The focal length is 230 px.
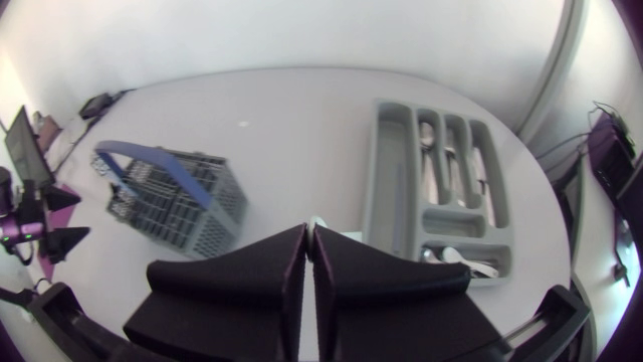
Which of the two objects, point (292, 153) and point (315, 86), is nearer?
point (292, 153)

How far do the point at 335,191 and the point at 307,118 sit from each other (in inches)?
8.33

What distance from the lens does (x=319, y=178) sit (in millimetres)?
453

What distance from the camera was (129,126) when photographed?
64.0 cm

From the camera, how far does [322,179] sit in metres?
0.452

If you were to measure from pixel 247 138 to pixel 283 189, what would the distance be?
17.5 centimetres

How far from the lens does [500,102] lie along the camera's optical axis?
575mm

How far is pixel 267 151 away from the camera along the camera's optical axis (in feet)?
1.655

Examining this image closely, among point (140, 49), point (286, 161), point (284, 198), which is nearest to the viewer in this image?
point (284, 198)

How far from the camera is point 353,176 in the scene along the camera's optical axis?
1.469ft

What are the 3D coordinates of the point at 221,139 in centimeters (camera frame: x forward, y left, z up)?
(54.0, 22.8, 7.6)

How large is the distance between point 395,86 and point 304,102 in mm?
266

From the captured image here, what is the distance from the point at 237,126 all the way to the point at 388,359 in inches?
23.21

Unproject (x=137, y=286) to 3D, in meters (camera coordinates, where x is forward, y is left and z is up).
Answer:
(0.291, 0.327, -0.218)

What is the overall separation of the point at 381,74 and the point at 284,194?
18.54 inches

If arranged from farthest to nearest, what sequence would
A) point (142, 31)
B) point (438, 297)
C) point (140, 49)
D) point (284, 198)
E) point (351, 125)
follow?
1. point (140, 49)
2. point (142, 31)
3. point (351, 125)
4. point (284, 198)
5. point (438, 297)

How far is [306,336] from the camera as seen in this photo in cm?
22.7

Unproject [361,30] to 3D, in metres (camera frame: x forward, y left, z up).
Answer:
(0.560, -0.140, 0.399)

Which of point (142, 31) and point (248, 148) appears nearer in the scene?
point (248, 148)

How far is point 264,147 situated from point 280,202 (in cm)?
14.8

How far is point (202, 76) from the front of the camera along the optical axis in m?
0.728

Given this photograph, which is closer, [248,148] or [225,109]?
[248,148]

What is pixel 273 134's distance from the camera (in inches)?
20.93
